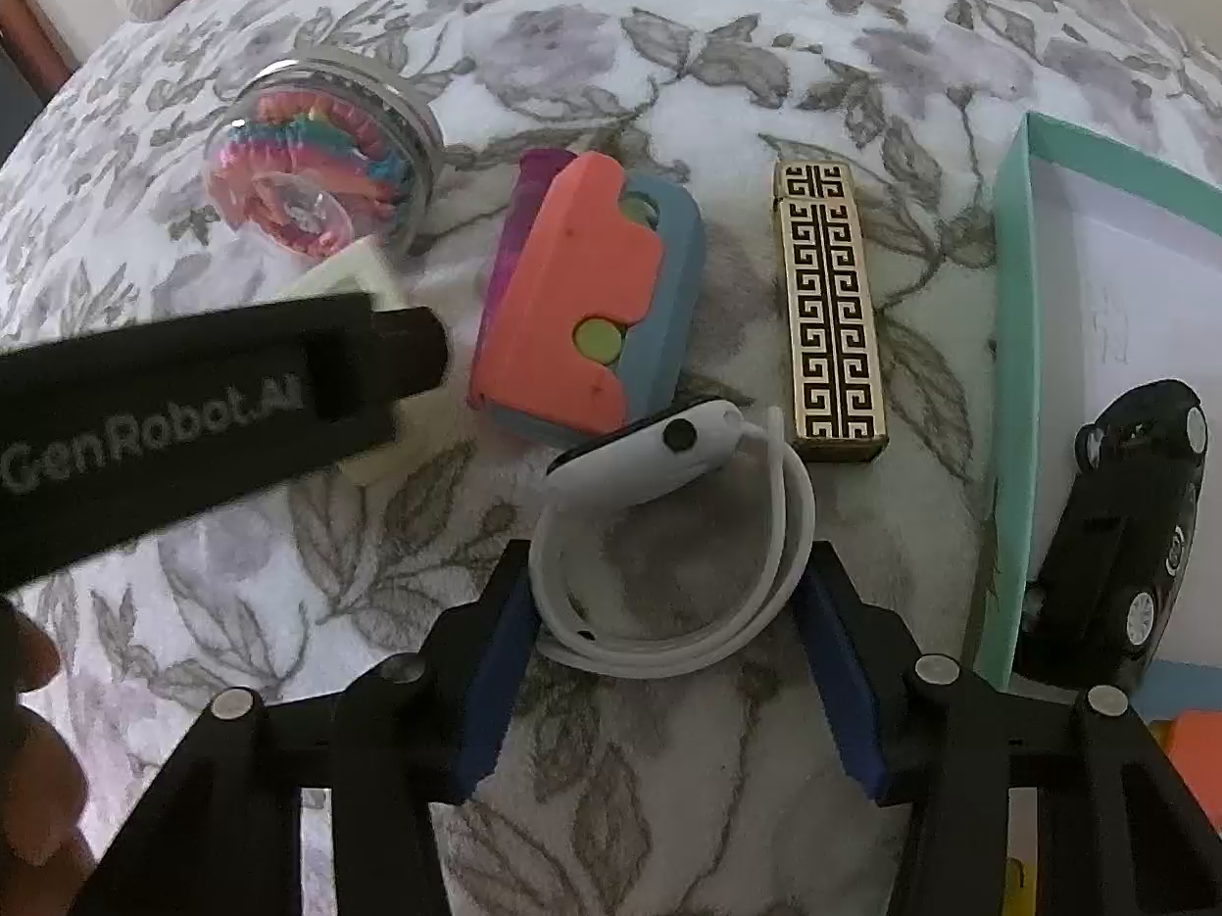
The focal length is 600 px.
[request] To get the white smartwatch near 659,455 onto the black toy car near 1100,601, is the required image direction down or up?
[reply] down
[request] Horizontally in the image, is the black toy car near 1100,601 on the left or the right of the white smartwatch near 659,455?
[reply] right
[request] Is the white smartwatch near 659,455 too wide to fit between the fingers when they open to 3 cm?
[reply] yep
